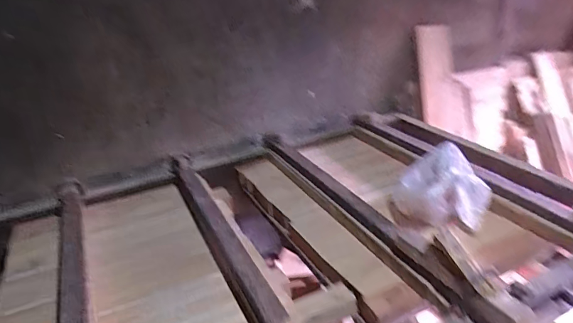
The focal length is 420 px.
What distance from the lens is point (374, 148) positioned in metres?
1.887

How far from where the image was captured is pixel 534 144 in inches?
91.94

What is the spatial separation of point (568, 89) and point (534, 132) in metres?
0.363

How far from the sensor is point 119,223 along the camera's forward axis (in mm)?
1390

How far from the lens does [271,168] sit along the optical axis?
158.4cm

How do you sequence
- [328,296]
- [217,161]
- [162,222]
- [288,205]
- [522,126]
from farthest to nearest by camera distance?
[522,126], [217,161], [288,205], [162,222], [328,296]

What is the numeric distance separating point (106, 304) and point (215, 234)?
323mm

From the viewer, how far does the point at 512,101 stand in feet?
7.498

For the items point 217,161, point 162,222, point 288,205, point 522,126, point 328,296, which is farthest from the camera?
point 522,126

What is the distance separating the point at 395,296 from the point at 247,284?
0.334 m

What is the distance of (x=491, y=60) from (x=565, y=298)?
5.930 ft

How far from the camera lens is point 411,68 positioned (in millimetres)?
2081

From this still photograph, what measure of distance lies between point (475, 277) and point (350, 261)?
15.34 inches

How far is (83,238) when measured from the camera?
48.20 inches

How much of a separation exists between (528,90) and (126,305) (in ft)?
7.657

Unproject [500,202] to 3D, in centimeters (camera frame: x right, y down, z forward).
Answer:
(56.0, 10.7, 109.7)

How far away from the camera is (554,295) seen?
900 millimetres

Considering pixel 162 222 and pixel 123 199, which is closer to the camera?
pixel 162 222

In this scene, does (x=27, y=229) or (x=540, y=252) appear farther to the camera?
(x=27, y=229)

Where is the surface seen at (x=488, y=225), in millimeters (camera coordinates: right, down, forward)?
(536, 171, 1116)

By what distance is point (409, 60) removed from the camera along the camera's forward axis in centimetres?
206.6

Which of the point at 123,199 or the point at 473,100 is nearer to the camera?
the point at 123,199

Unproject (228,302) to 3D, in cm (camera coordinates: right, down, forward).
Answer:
(-13.1, 31.9, 94.9)
